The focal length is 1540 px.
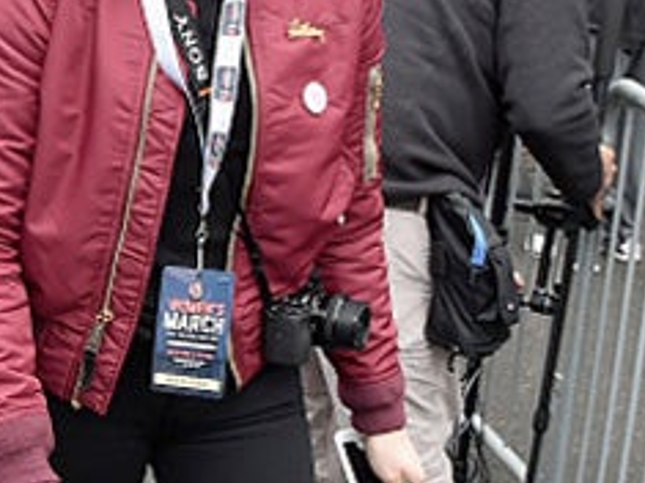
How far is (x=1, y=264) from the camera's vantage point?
2026 millimetres

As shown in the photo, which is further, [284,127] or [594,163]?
[594,163]

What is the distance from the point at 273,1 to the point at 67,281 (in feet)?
1.57

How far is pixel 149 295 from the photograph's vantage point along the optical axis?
211cm

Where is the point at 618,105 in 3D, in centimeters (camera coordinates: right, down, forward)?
(69, -32, 368)

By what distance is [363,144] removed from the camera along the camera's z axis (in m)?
2.30

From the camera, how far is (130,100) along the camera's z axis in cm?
202

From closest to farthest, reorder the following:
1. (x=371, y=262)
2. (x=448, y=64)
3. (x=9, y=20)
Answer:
(x=9, y=20)
(x=371, y=262)
(x=448, y=64)

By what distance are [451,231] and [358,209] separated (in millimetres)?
923

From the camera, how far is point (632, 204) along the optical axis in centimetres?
402

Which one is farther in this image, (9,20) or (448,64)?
(448,64)

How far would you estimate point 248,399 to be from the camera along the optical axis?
88.3 inches

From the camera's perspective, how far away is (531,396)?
5028 mm

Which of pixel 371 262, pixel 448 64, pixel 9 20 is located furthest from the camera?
pixel 448 64

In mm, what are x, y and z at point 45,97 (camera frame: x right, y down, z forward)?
(-370, -192, 2025)

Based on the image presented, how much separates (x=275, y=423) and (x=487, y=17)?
4.05ft

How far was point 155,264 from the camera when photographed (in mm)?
2114

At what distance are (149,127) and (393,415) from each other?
66 cm

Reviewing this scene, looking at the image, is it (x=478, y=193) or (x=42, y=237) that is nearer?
(x=42, y=237)

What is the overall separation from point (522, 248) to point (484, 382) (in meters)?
2.73

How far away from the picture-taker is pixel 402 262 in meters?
3.31

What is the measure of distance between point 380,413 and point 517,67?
3.36 ft

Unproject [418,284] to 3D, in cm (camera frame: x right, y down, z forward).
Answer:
(20, 9, 332)
